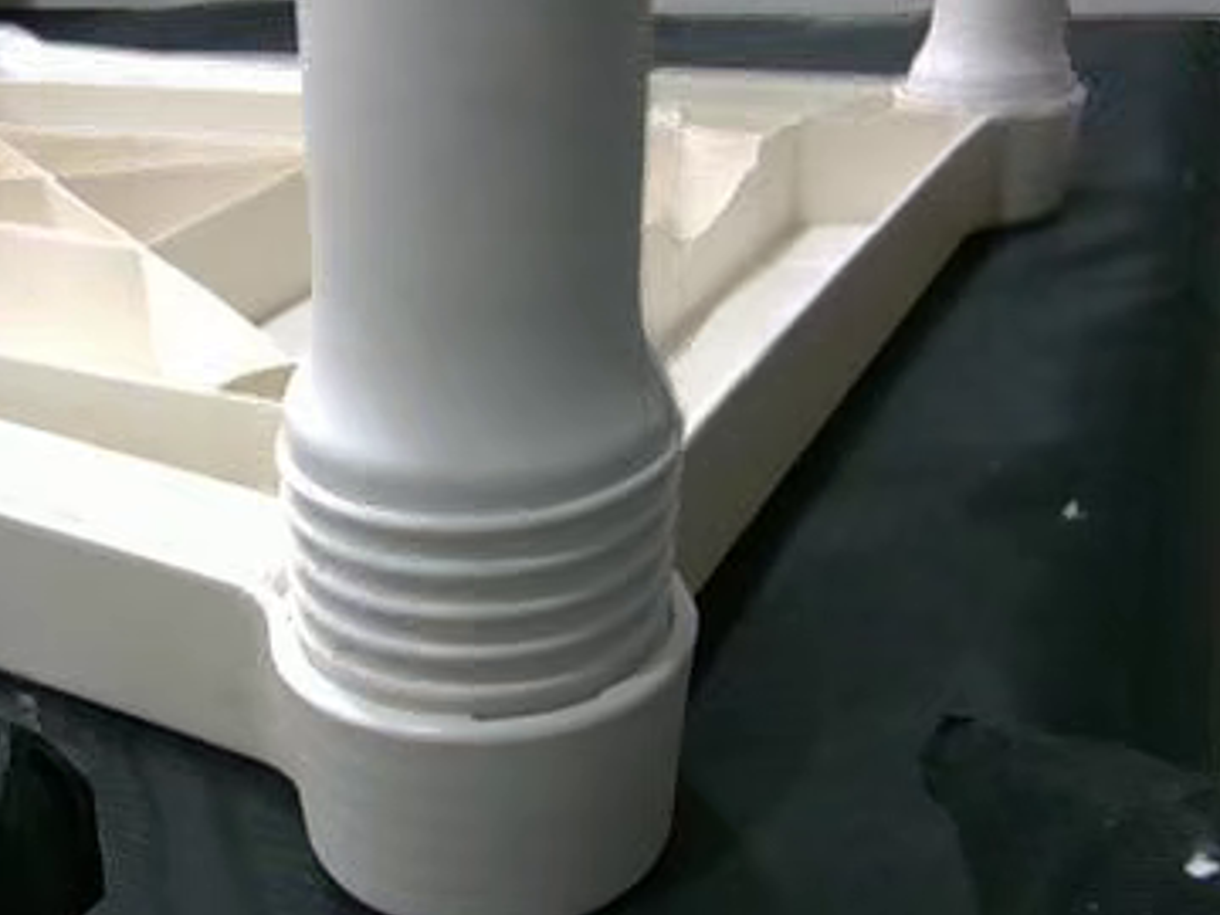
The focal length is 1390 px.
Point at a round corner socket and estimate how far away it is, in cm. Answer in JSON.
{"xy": [462, 825], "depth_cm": 16.7}
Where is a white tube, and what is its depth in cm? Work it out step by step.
Position in the image: (482, 452)
Endpoints: (306, 366), (655, 366)
Span in the image = 655 − 306 = 349 px
Actual span ≈ 4.0 cm
Depth = focal length × actual span ÷ span in the image = 1390 × 4.0 ÷ 349 = 15.9 cm
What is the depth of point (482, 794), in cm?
16.4
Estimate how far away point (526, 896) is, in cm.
17.3
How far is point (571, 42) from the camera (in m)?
0.134
